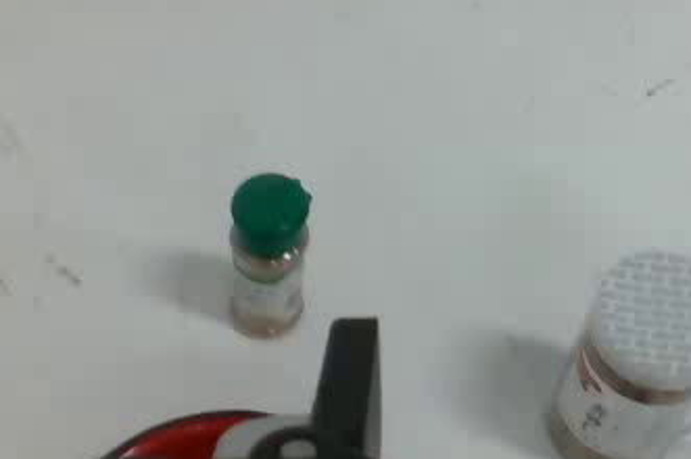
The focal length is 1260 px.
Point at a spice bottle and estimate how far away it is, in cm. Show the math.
Pixel: (272, 203)
Endpoints: (233, 253), (304, 257)
Apparent span = √((304 - 233)² + (257 - 253)²) = 71 px
Physical span ≈ 3.4 cm
Distance = focal length × physical span / apparent span = 1260 × 3.4 / 71 = 60.3 cm
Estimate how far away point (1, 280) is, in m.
0.670
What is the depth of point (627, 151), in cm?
77.1
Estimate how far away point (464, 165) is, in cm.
75.0
